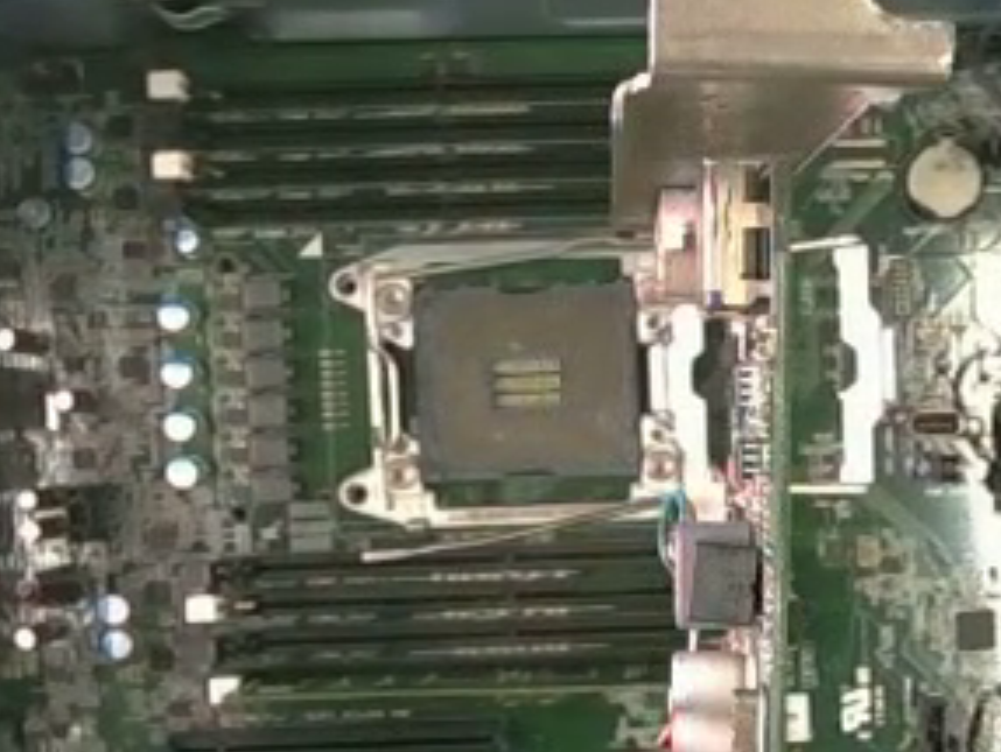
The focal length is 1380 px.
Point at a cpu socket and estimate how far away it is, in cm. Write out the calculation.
Location: (530, 389)
Edges: (373, 390), (688, 375)
Span in pixels = √((688 - 373)² + (390 - 375)²) = 315 px
Physical span ≈ 8.4 cm
Depth = focal length × physical span / span in pixels = 1380 × 8.4 / 315 = 36.8 cm
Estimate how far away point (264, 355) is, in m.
0.363
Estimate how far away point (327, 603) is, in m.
0.373
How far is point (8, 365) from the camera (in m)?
0.362
